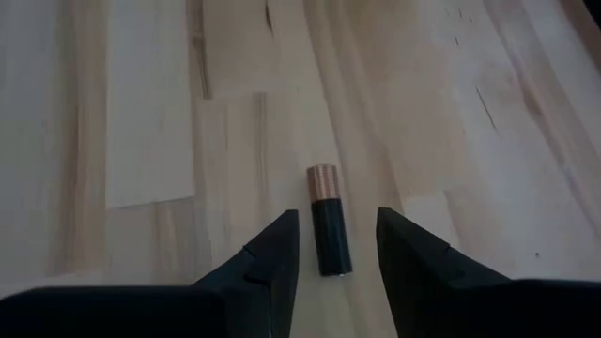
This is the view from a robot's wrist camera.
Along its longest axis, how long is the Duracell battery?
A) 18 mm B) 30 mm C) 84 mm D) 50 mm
D)
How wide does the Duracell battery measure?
13 mm.
